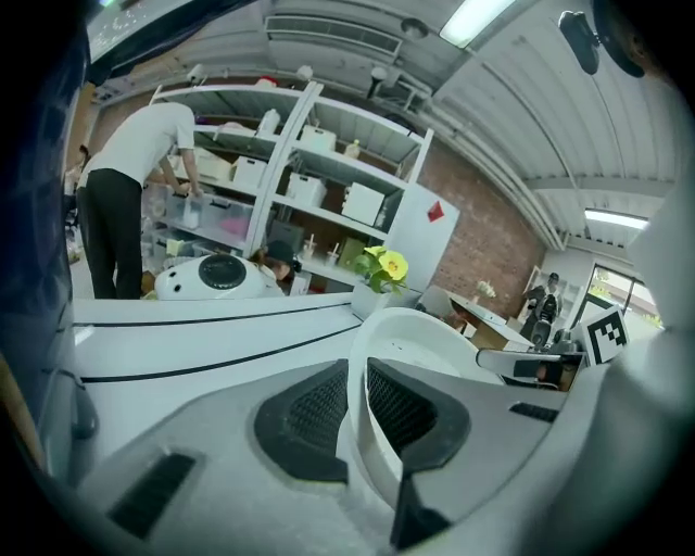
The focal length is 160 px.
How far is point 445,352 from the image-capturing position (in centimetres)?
16.8

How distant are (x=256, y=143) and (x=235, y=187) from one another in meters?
0.439

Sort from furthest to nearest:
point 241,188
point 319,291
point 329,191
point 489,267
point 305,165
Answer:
point 489,267 → point 319,291 → point 329,191 → point 305,165 → point 241,188

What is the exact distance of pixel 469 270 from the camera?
216.2 cm

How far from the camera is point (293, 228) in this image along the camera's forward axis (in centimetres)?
113.2

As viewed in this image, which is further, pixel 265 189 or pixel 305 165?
pixel 305 165

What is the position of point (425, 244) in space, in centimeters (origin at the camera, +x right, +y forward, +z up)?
(60.6, 132.2, 28.8)

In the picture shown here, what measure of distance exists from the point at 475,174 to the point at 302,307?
8.974 ft

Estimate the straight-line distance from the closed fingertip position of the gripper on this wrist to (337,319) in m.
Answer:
0.204

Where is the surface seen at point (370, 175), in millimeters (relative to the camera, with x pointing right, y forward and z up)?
(126, 1108, 773)

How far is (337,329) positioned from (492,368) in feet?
0.769

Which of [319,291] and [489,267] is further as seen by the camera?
[489,267]

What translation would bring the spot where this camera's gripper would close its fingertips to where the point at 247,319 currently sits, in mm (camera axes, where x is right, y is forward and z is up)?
(-162, 99, -6)

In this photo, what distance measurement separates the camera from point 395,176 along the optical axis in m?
1.607

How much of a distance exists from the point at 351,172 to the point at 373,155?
2.022ft

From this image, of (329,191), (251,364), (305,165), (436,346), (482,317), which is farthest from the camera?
(329,191)

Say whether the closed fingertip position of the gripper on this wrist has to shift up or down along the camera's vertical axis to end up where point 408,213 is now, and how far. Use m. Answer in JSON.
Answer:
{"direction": "up", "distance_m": 0.574}

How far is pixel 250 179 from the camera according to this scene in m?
1.008

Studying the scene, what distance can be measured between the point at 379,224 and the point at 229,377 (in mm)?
1391

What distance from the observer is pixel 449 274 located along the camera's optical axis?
2.131m

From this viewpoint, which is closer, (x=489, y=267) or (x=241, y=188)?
(x=241, y=188)

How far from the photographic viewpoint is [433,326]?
17.0 centimetres

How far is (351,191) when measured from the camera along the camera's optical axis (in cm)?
111.2

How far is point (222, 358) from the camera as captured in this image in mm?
137

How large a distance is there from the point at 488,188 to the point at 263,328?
2.972 metres

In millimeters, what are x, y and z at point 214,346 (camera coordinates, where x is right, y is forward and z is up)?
(-157, 144, -77)

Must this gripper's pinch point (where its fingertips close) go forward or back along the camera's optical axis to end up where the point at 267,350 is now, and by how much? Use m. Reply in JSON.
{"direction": "forward", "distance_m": 0.069}
